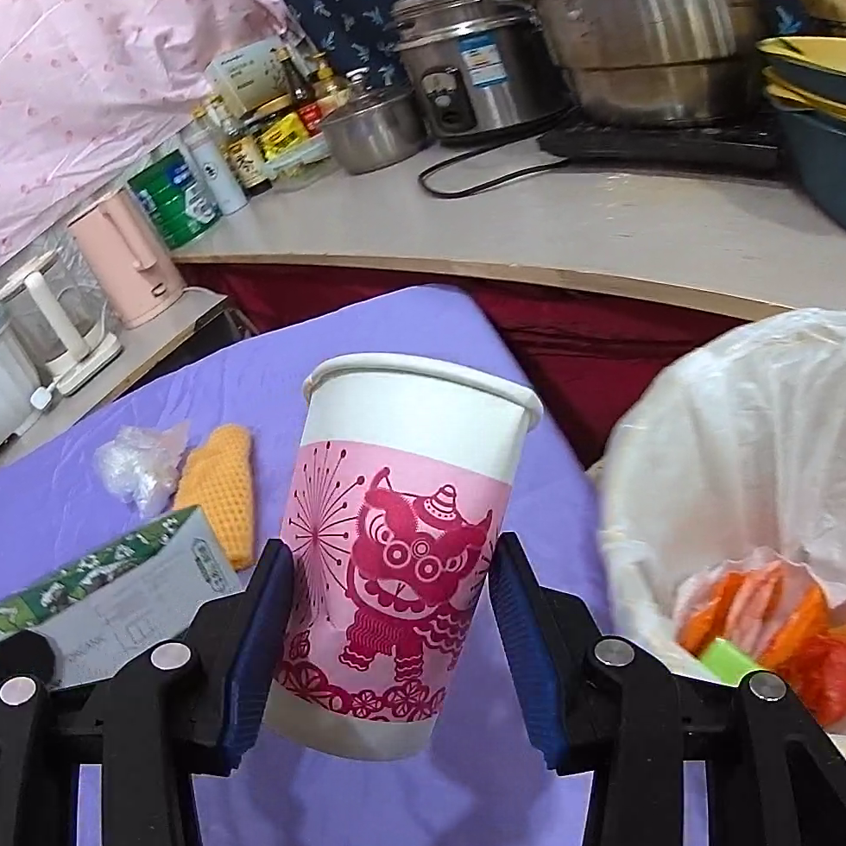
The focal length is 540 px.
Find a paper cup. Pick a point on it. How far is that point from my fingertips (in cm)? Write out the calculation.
Where the fingertips would meet: pixel (397, 568), depth ≈ 12.9 cm
Paper cup: pixel (398, 557), depth ≈ 9.7 cm
Forward = object depth − fingertip depth = 9.7 − 12.9 = -3.2 cm
Right of the fingertips ≈ 0.0 cm
Down from the fingertips ≈ -1.1 cm
Distance = √(forward² + right² + down²) = √((-3.2)² + 0.0² + (-1.1)²) = 3.4 cm
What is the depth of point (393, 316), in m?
0.492
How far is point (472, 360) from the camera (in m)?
0.406
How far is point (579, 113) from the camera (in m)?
0.539
